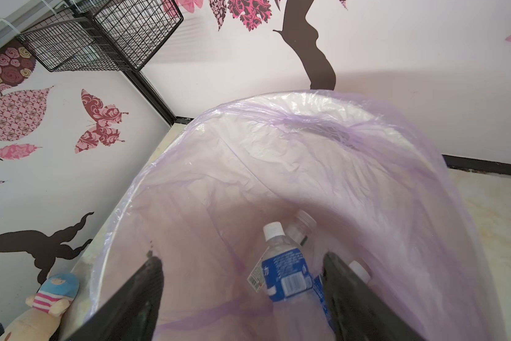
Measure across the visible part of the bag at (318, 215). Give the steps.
True size ≈ 27.2 cm
Edge pixels: (112, 214), (470, 216)
Size in pixels = √((470 - 112)² + (216 - 214)²) = 358 px
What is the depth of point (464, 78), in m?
0.32
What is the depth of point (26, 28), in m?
0.47
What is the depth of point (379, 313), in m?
0.06
